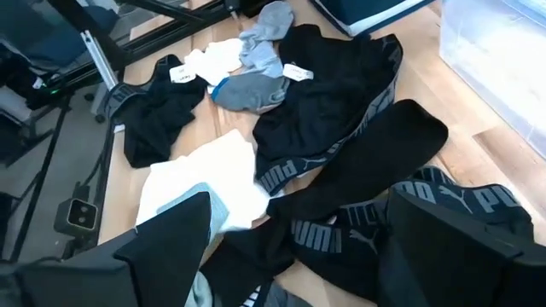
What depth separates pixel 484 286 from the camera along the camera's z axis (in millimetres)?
64

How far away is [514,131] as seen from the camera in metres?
0.316

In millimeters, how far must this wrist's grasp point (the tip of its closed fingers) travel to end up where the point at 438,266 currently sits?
49

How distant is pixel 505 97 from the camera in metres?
0.308

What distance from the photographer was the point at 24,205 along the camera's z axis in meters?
1.983

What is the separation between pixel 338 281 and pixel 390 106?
0.230 m

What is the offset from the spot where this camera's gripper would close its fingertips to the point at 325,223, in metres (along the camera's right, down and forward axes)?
(0.039, 0.056, 0.184)

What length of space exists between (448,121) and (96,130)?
2.519 m

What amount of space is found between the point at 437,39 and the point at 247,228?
1.316 ft

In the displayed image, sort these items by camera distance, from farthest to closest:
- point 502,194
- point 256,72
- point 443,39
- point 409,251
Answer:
point 256,72 > point 443,39 > point 502,194 > point 409,251

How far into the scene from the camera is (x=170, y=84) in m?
0.517

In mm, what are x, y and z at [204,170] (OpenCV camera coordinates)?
(-106, 25, 398)

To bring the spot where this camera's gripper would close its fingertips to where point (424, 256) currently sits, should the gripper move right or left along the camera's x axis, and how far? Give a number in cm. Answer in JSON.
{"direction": "right", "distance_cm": 3.5}

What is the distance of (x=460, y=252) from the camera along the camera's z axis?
7.1 centimetres

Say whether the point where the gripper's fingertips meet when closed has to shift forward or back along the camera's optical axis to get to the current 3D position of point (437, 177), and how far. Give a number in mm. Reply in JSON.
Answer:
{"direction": "forward", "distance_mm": 152}

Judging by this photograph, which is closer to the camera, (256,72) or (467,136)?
(467,136)

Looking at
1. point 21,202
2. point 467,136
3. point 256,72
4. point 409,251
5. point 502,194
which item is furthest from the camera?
point 21,202

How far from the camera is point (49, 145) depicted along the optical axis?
2.328 meters

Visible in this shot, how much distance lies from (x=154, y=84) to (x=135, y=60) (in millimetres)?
229

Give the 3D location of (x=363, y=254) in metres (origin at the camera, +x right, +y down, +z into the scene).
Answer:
(0.085, 0.101, 0.275)

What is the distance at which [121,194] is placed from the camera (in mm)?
461

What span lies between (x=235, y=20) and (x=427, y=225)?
66.6 cm

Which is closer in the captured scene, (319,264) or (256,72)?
(319,264)

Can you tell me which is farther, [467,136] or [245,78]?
[245,78]

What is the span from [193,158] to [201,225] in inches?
13.99

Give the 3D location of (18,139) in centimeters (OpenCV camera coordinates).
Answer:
(-234.6, -12.7, 246.5)

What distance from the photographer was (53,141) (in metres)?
2.333
